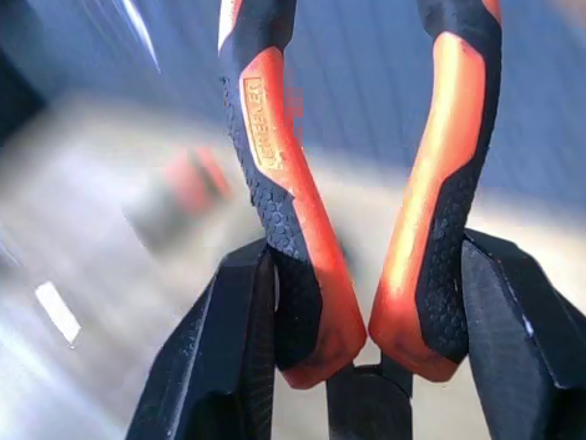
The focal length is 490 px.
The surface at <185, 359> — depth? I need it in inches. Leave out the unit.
3

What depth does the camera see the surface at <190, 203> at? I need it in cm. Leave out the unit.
46

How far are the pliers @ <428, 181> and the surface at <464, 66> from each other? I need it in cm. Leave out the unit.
2

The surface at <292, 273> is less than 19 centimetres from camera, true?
Yep

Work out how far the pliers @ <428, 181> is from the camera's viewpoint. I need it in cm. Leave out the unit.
8

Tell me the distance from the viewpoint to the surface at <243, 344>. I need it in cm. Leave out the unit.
7

